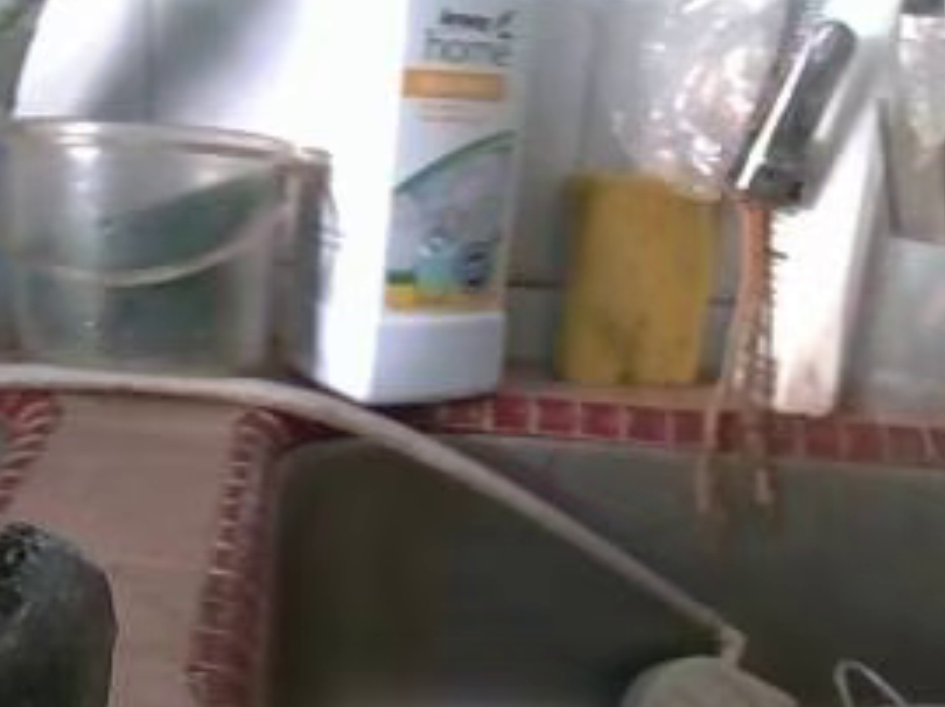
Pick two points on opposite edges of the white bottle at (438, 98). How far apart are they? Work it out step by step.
Physical size ≈ 7.5 cm
Edges: (331, 86), (522, 109)
Size in the image = √((522 − 331)² + (109 − 86)²) = 192 px
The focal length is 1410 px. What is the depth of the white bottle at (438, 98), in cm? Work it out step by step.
Depth = focal length × physical size / size in the image = 1410 × 7.5 / 192 = 55.1 cm
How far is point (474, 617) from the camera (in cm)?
59.5
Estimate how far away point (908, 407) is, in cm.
62.0
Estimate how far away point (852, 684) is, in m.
0.62
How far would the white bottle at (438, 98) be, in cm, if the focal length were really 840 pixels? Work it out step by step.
Depth = focal length × physical size / size in the image = 840 × 7.5 / 192 = 32.8 cm
